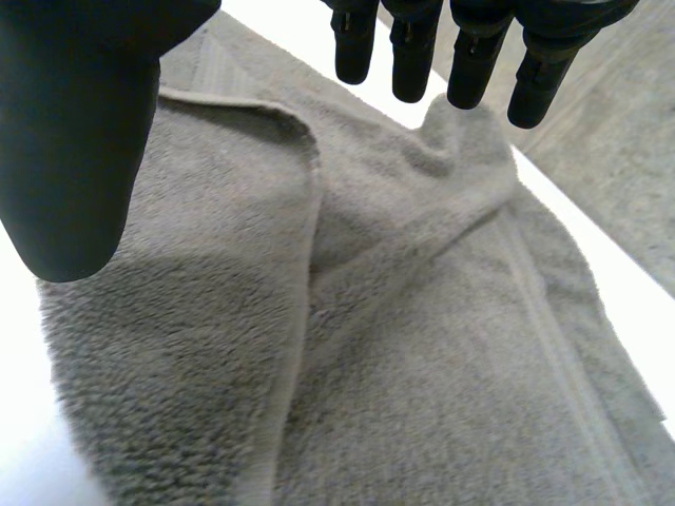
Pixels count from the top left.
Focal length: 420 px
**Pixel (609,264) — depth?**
around 19.0 inches

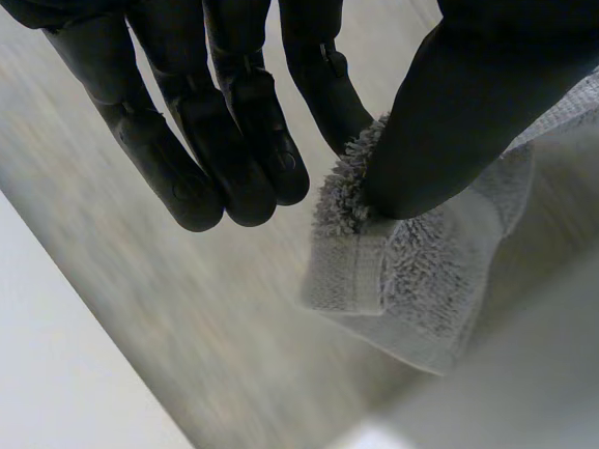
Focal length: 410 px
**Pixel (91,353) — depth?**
around 18.9 inches

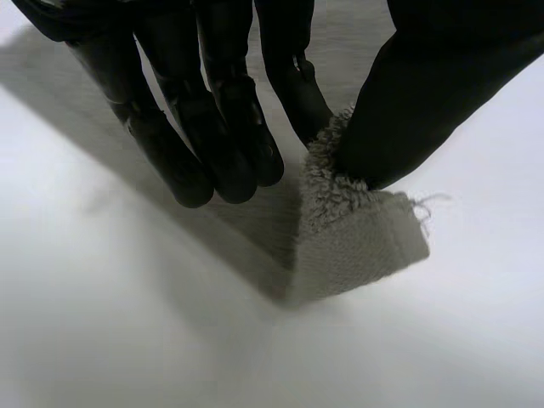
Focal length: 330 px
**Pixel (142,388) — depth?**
around 7.0 inches

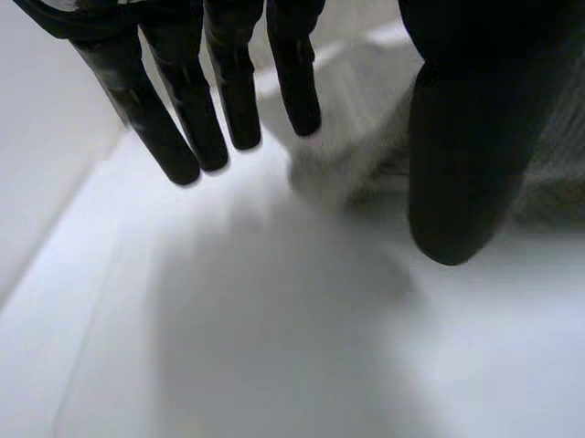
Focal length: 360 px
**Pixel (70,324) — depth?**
around 8.0 inches

